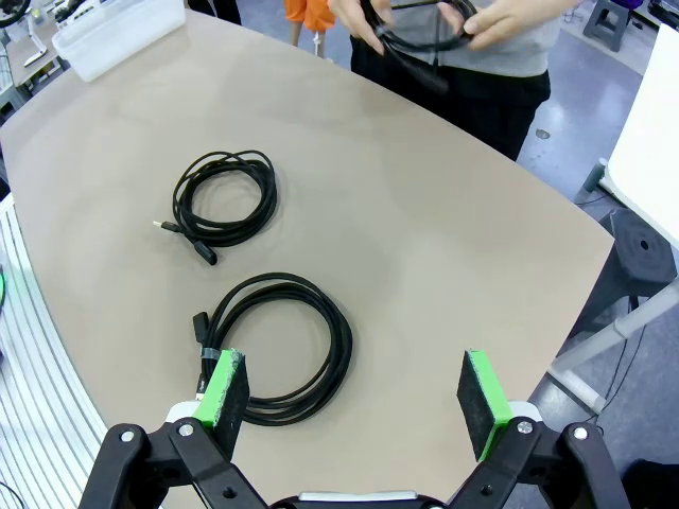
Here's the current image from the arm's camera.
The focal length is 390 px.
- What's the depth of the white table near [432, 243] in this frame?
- 43.4cm
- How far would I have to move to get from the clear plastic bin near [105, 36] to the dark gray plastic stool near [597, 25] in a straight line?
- 325.3cm
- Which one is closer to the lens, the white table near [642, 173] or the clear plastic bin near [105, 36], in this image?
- The white table
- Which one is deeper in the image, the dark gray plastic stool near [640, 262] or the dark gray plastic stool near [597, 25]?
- The dark gray plastic stool near [597, 25]
